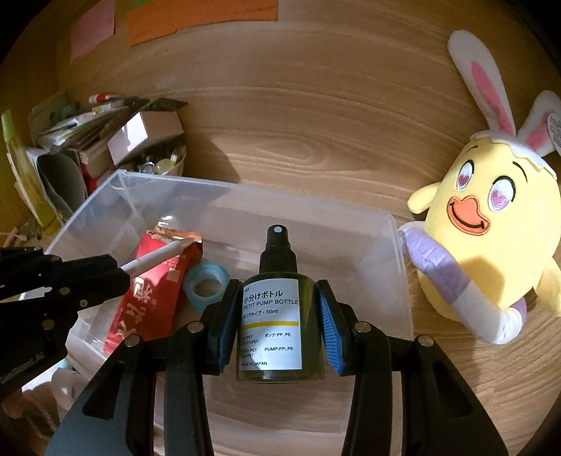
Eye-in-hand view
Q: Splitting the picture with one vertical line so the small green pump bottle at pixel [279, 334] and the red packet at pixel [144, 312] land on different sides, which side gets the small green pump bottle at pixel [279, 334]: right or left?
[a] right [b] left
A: [a]
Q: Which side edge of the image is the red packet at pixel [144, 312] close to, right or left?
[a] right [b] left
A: [b]
